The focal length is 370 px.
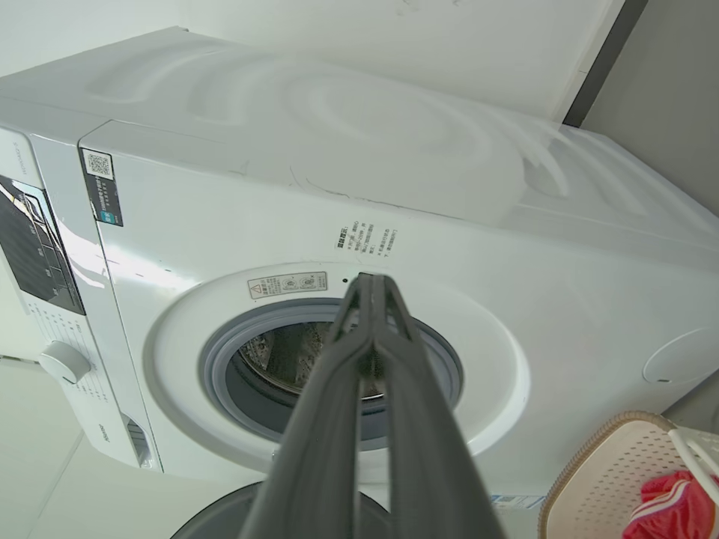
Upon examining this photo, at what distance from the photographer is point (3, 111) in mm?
275

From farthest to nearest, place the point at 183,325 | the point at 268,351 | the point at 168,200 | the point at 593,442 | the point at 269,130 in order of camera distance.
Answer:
the point at 268,351 > the point at 593,442 > the point at 183,325 > the point at 269,130 > the point at 168,200

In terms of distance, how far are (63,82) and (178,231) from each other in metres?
0.18

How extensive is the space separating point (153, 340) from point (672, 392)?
63.9 centimetres

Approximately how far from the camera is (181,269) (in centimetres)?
33.7

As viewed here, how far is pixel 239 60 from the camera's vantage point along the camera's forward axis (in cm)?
53.6

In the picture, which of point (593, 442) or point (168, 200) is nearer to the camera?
point (168, 200)

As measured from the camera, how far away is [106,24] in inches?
28.10

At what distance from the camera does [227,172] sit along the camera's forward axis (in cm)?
27.9

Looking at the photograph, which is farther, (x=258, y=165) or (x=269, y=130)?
(x=269, y=130)

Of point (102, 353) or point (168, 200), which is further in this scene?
point (102, 353)

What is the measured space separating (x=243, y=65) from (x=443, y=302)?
42.7 cm

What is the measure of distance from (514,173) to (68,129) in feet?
1.38

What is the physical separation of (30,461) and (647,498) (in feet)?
5.04

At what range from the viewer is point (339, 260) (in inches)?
12.82

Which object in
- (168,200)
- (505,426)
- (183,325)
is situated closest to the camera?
(168,200)

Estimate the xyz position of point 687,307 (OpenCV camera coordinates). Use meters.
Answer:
(0.332, 0.038, 0.359)

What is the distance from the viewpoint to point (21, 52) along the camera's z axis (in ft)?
2.43

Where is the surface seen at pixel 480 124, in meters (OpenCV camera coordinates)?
(0.188, -0.227, 0.570)

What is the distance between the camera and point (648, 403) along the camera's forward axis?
471mm

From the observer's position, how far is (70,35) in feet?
2.38

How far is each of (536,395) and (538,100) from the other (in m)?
0.66

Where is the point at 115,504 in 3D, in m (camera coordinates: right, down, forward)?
(-0.703, 0.677, 1.055)
